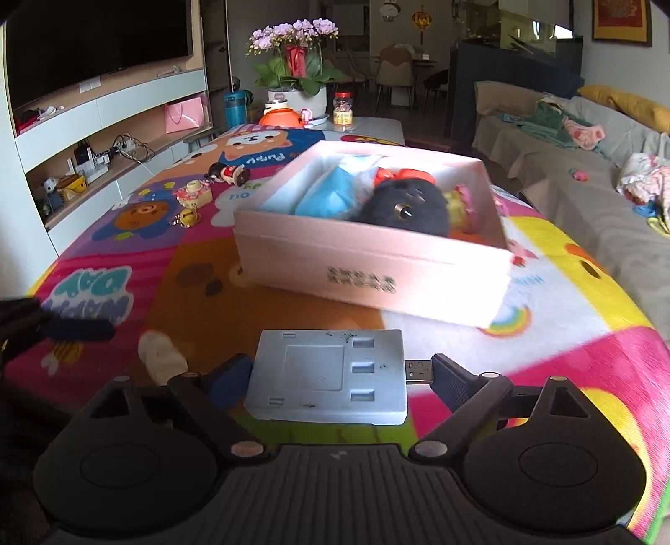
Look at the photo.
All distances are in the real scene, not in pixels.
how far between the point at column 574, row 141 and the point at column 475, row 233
From the point at column 574, row 141 to the point at column 475, row 233 it is 1384 mm.
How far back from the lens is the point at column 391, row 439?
The z-distance from the camera to the point at column 391, row 439 is 158 mm.
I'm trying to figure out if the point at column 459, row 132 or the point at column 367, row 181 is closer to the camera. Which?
From the camera's viewpoint, the closer of the point at column 459, row 132 and the point at column 367, row 181 is the point at column 367, row 181.
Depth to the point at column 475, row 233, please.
Judging by eye, the point at column 475, row 233 is 259 mm from the camera.
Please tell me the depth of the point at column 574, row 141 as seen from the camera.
Relative to the camera, the point at column 574, row 141 sits at a depth of 1034 mm.
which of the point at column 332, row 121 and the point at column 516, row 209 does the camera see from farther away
In terms of distance to the camera, between the point at column 332, row 121 and the point at column 516, row 209 the larger belongs to the point at column 332, row 121.
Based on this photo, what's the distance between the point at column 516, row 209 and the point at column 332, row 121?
Measured in 3D, the distance from the point at column 516, row 209 to the point at column 332, row 121 is 1100 mm.
